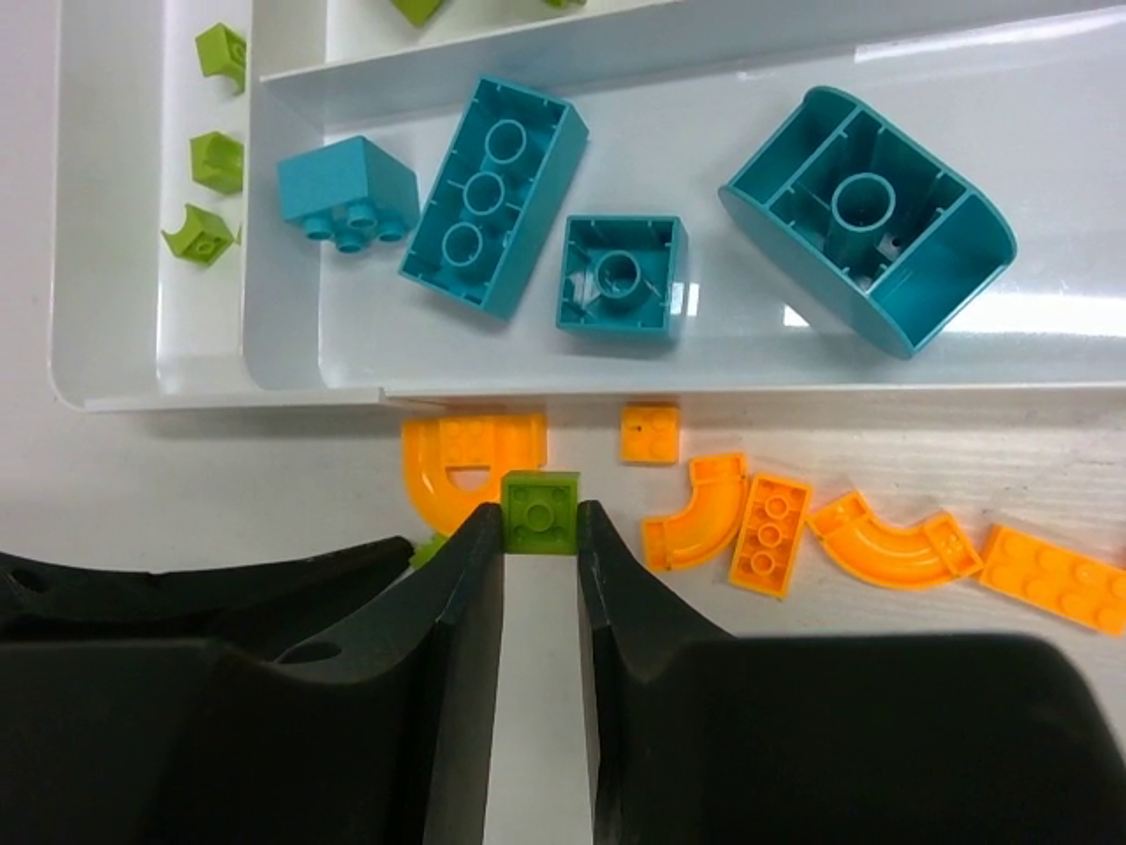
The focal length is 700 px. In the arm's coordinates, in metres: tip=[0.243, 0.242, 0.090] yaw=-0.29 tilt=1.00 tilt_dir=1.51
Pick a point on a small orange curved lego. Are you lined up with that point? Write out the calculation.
Small orange curved lego: pixel (924, 555)
Spot straight below the gripper: (542, 517)
Error right in the picture ~ 0.081 m
Error up in the picture ~ -0.013 m
Picture right, in the arm's axes = (cos(yaw), sin(yaw)) = (cos(-0.29), sin(-0.29)) = (0.958, -0.286)
Picture up, in the arm's axes = (-sin(yaw), cos(yaw)) = (0.286, 0.958)
Move = error right * picture right + error up * picture up = 0.081 * (0.958, -0.286) + (-0.013) * (0.286, 0.958) = (0.074, -0.036) m
New position = tip + move = (0.243, 0.242) + (0.074, -0.036) = (0.317, 0.206) m
Distance to move = sqrt(0.074**2 + (-0.036)**2) = 0.082 m
Lined up (within 0.02 m)? 0.082 >= 0.02, so no
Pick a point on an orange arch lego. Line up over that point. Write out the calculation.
Orange arch lego: pixel (498, 444)
Spot straight below the gripper: (542, 517)
Error right in the picture ~ -0.039 m
Error up in the picture ~ 0.021 m
Picture right, in the arm's axes = (cos(yaw), sin(yaw)) = (cos(-0.29), sin(-0.29)) = (0.958, -0.286)
Picture up, in the arm's axes = (-sin(yaw), cos(yaw)) = (0.286, 0.958)
Move = error right * picture right + error up * picture up = -0.039 * (0.958, -0.286) + 0.021 * (0.286, 0.958) = (-0.031, 0.031) m
New position = tip + move = (0.243, 0.242) + (-0.031, 0.031) = (0.212, 0.273) m
Distance to move = sqrt((-0.031)**2 + 0.031**2) = 0.044 m
Already lined up (within 0.02 m)? 0.044 >= 0.02, so no
